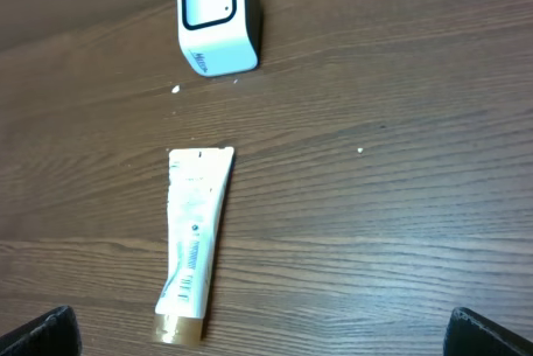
The white tube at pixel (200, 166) is at a depth of 17.2 inches.
The sideways correction needed to align the end effector with the white tube is 2.8 inches left.
